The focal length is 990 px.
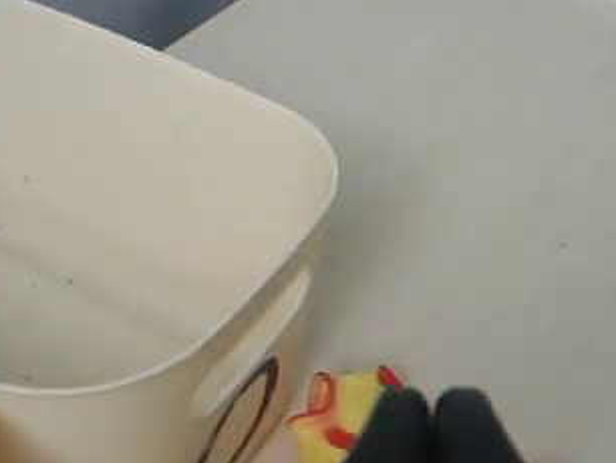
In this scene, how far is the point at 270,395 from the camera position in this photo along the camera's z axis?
437 mm

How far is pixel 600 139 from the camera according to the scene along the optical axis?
67.7 centimetres

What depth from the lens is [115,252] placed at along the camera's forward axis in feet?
1.755

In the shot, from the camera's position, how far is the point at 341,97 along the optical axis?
69.2 cm

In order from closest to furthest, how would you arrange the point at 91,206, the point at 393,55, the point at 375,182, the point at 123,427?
the point at 123,427
the point at 91,206
the point at 375,182
the point at 393,55

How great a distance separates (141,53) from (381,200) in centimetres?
20.4

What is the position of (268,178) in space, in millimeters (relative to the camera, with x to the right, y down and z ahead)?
(-17, -24, 451)

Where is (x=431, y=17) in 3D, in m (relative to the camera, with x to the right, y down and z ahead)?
(0.099, -0.173, 0.786)

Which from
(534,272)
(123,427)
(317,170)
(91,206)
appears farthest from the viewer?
(534,272)

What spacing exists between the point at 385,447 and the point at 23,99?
0.444m

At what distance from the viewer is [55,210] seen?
54.1 centimetres

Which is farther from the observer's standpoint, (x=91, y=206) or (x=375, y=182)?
(x=375, y=182)

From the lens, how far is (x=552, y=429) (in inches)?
19.38

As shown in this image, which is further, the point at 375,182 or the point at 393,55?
the point at 393,55

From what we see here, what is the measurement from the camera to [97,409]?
0.325 meters

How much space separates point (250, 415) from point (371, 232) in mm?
190

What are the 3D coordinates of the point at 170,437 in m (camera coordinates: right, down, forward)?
(-0.047, 0.072, 0.358)

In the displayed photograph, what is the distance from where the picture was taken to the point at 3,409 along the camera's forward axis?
0.332m

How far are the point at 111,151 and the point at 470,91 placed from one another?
0.307 metres

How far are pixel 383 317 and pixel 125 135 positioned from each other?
0.545ft

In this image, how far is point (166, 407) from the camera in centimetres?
34.0

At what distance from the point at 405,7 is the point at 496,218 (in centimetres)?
26.0

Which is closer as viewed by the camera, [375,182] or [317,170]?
[317,170]
